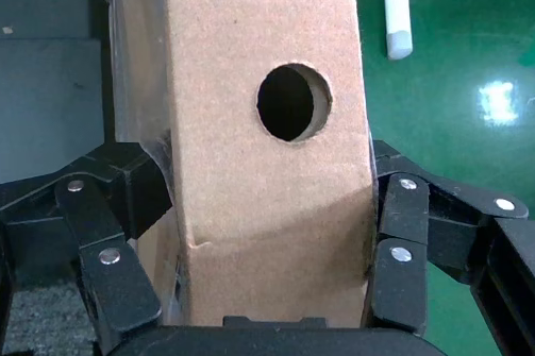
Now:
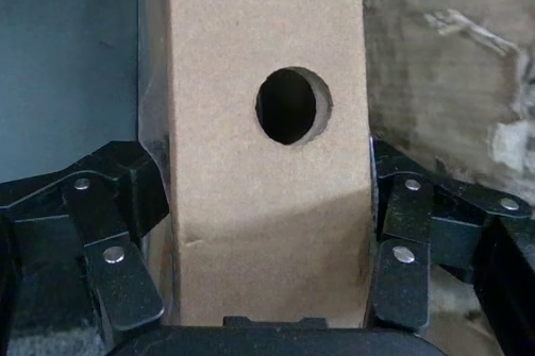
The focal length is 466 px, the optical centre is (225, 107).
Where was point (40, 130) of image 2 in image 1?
[31, 151]
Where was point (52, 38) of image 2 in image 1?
[37, 83]
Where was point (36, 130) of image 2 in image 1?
[28, 151]
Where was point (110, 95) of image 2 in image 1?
[82, 122]
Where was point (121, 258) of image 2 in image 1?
on the gripper
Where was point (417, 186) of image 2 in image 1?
on the gripper
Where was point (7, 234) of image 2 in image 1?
on the gripper
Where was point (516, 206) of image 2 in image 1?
on the gripper
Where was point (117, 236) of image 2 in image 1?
on the gripper
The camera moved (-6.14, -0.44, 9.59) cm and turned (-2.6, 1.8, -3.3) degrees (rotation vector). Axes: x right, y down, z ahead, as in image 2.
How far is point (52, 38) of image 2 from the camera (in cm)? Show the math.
Match in image 1: (37, 83)
Lens distortion: small
With the camera's turn undone = (37, 83) rotated by (2.6, -1.8, 3.3) degrees = (21, 50)
Disparity in x = 21 - 52 = -31 px
Pixels from centre = 21 - 225 = -204 px
Depth = (focal length * move right - pixels from centre * move ahead) / disparity = (466 * (-6.14) - (-204) * 9.59) / (-31) = (-2861.24 - (-1956.36)) / (-31) = -904.88 / (-31) = 29.2 cm
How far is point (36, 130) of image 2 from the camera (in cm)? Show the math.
Match in image 1: (28, 151)
Lens distortion: small
With the camera's turn undone = (28, 151) rotated by (2.6, -1.8, 3.3) degrees = (9, 118)
Disparity in x = 9 - 36 = -27 px
Pixels from centre = 9 - 225 = -216 px
Depth = (focal length * move right - pixels from centre * move ahead) / disparity = (466 * (-6.14) - (-216) * 9.59) / (-27) = (-2861.24 - (-2071.44)) / (-27) = -789.8 / (-27) = 29.3 cm
